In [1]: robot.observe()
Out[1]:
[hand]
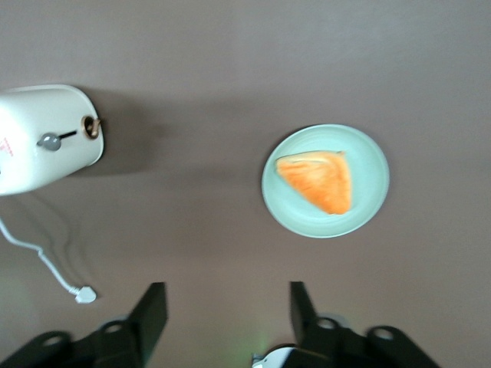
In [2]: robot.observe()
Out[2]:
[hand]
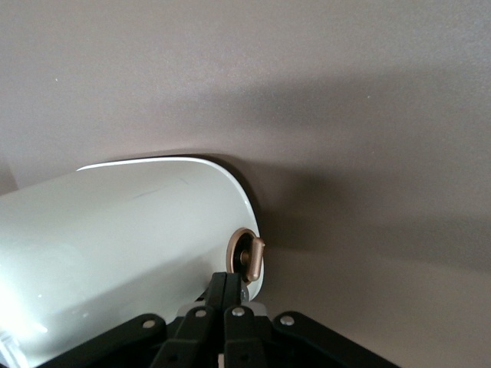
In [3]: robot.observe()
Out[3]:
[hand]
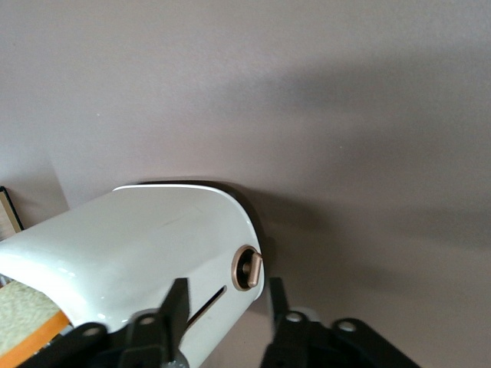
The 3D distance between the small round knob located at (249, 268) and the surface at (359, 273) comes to 9.3 centimetres.
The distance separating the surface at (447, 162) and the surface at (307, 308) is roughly 18.5 centimetres.
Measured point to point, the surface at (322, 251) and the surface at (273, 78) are 15.3 centimetres apart.
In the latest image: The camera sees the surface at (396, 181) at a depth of 20.9 centimetres.
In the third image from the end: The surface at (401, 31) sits 40.9 centimetres from the camera.
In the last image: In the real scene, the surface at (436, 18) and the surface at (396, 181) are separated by 10.1 centimetres, point to point.
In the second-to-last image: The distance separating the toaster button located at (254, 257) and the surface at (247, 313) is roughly 9.2 centimetres.
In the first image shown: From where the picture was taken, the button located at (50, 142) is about 36.8 centimetres away.
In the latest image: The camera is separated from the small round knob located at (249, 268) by 25.7 centimetres.
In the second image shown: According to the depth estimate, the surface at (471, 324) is 18.8 centimetres from the camera.
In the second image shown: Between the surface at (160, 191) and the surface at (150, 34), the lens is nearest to the surface at (160, 191).
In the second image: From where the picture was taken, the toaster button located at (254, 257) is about 19.8 centimetres away.
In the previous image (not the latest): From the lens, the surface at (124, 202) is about 16.2 centimetres away.
